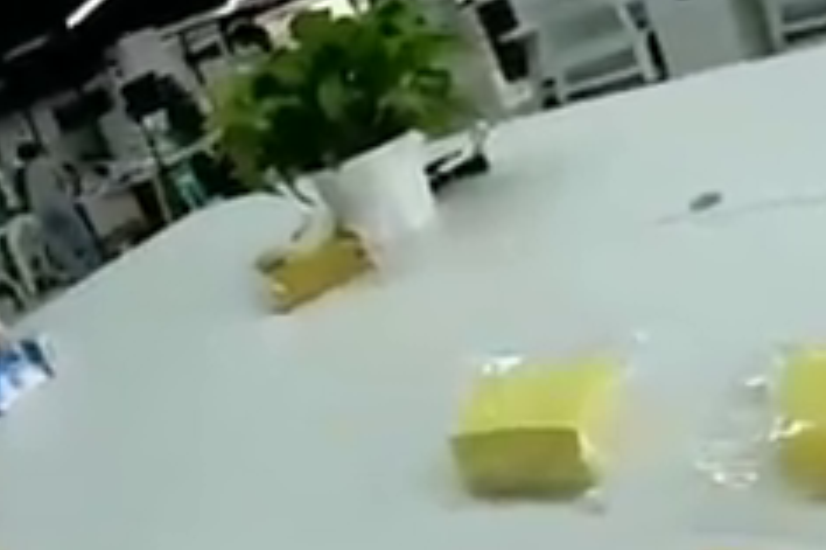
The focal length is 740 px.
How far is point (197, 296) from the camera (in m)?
1.20
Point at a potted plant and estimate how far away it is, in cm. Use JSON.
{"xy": [341, 103], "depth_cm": 90.2}
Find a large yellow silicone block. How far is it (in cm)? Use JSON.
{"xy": [537, 418], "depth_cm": 39.7}
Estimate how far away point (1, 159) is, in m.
5.91
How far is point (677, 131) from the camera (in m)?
0.92
